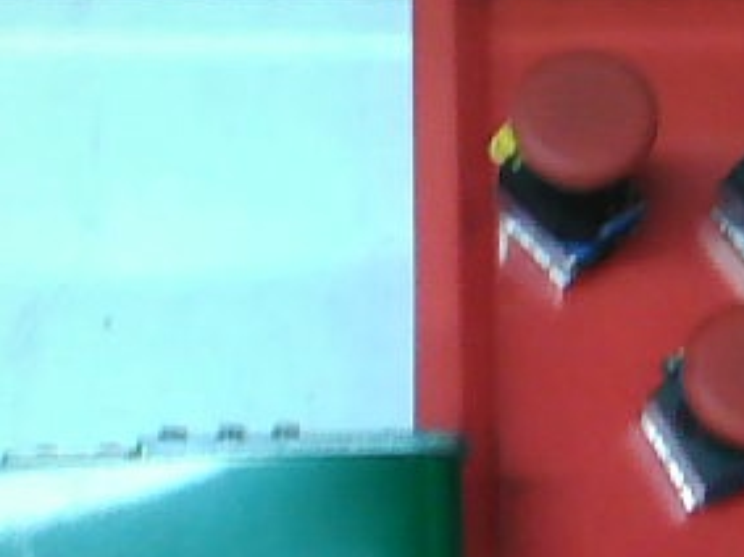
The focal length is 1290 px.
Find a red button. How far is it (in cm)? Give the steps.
Position in the image: (582, 116)
Edges: (567, 52), (605, 186)
Apparent size = sqrt((605 - 567)**2 + (186 - 52)**2) = 139 px
Actual size ~ 3.7 cm
Distance from the camera = focal length * actual size / apparent size = 1290 * 3.7 / 139 = 34.3 cm
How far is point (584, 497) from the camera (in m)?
0.376
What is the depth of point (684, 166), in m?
0.402
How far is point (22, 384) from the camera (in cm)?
38.6
